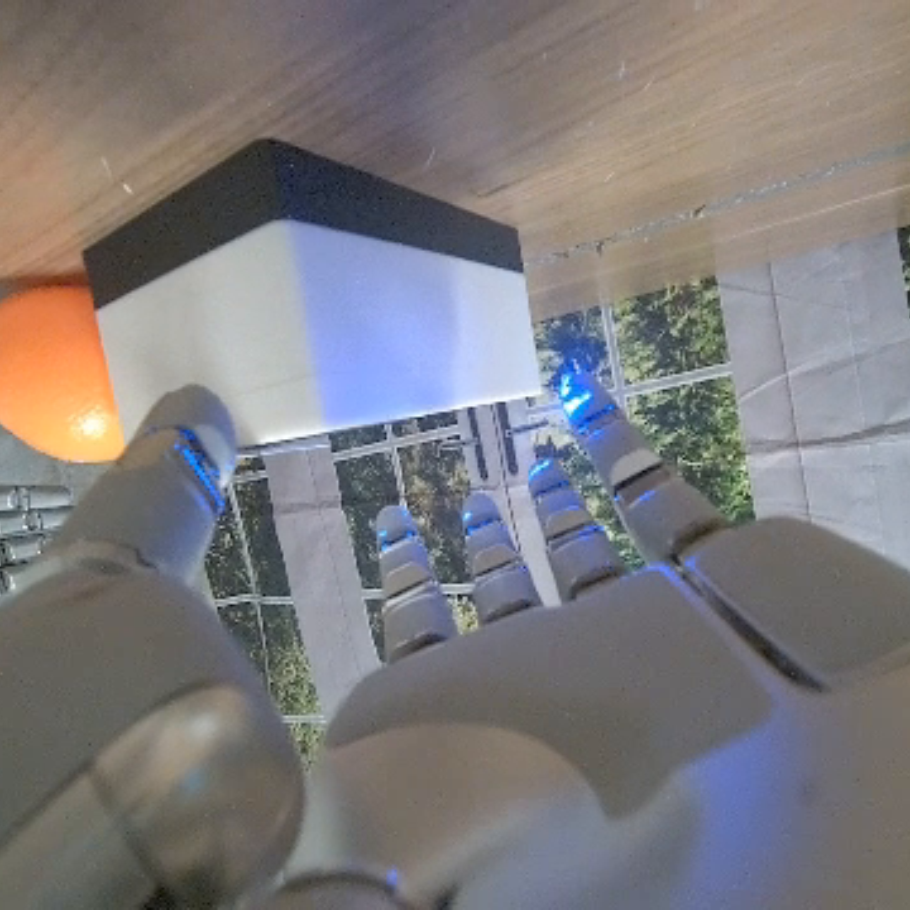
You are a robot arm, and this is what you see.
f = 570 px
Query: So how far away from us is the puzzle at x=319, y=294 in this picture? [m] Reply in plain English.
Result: The range from the camera to the puzzle at x=319, y=294 is 0.180 meters.
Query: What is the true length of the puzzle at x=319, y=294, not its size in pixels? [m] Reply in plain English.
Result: A ruler laid along the puzzle at x=319, y=294 would read about 0.184 meters.
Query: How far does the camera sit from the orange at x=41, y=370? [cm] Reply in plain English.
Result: The distance between the lens and the orange at x=41, y=370 is 23.3 centimeters.
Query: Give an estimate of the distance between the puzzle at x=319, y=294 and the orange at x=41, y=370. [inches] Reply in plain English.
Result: Measured in 3D, the distance from the puzzle at x=319, y=294 to the orange at x=41, y=370 is 5.6 inches.
